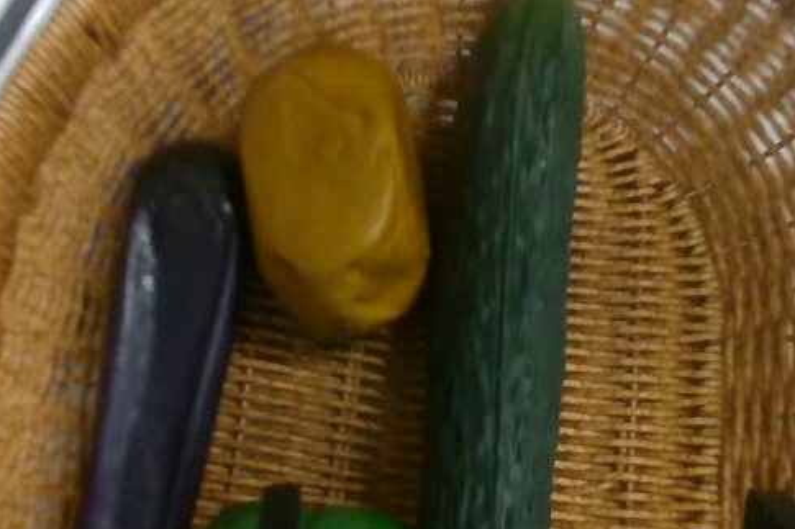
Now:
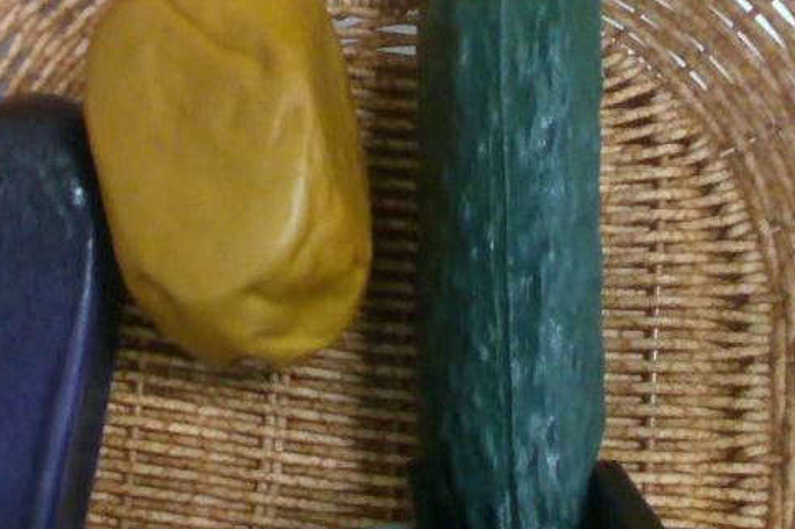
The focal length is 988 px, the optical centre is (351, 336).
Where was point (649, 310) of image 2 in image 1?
[633, 305]
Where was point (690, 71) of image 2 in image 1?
[663, 136]
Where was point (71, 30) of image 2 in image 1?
[215, 99]
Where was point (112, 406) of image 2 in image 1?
[230, 368]
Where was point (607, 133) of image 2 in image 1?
[600, 179]
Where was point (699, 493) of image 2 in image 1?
[669, 440]
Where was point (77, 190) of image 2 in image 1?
[226, 204]
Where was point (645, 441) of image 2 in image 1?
[629, 400]
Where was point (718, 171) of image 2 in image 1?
[684, 207]
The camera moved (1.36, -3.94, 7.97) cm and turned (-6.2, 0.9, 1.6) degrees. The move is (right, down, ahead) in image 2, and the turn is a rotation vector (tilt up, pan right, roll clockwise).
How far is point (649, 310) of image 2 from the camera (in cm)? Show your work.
Match in image 1: (633, 305)
Lens distortion: small
Without the rotation = (633, 305) rotated by (6.2, -0.9, -1.6) degrees = (616, 190)
Disparity in y = 190 - 310 = -120 px
Pixels from centre = 190 - 336 = -146 px
Depth = (focal length · move down - pixels from centre · move ahead) / disparity = (988 · (-3.94) - (-146) · 7.97) / (-120) = (-3892.72 - (-1163.62)) / (-120) = -2729.1 / (-120) = 22.7 cm
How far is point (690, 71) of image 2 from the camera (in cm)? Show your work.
Match in image 1: (663, 136)
Lens distortion: small
Without the rotation = (663, 136) rotated by (6.2, -0.9, -1.6) degrees = (647, 14)
Disparity in y = 14 - 71 = -57 px
Pixels from centre = 14 - 336 = -322 px
Depth = (focal length · move down - pixels from centre · move ahead) / disparity = (988 · (-3.94) - (-322) · 7.97) / (-57) = (-3892.72 - (-2566.34)) / (-57) = -1326.38 / (-57) = 23.3 cm
